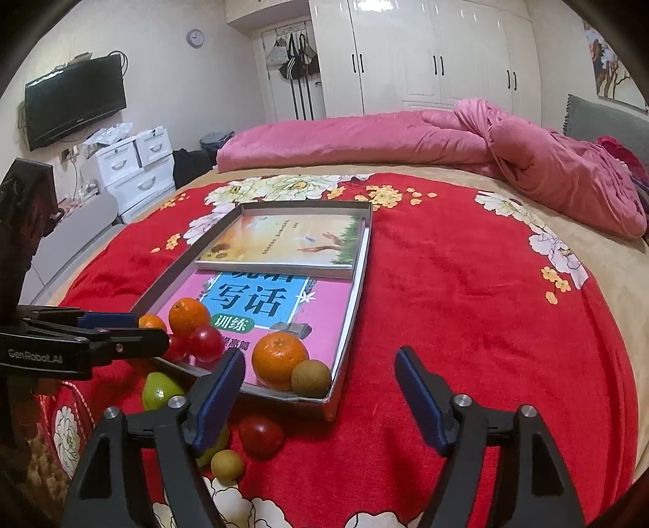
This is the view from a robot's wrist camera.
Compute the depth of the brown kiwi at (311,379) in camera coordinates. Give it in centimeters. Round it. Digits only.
14
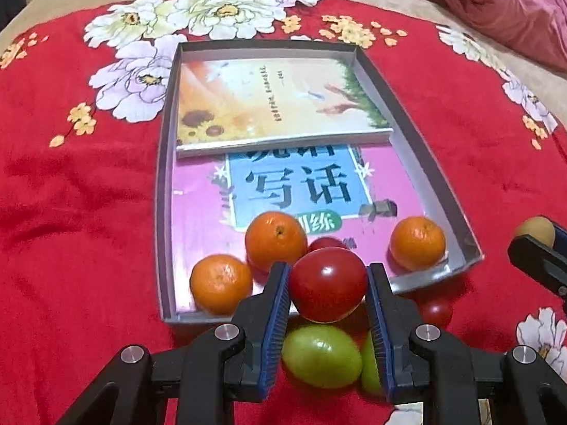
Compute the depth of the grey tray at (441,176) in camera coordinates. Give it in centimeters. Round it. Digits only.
27
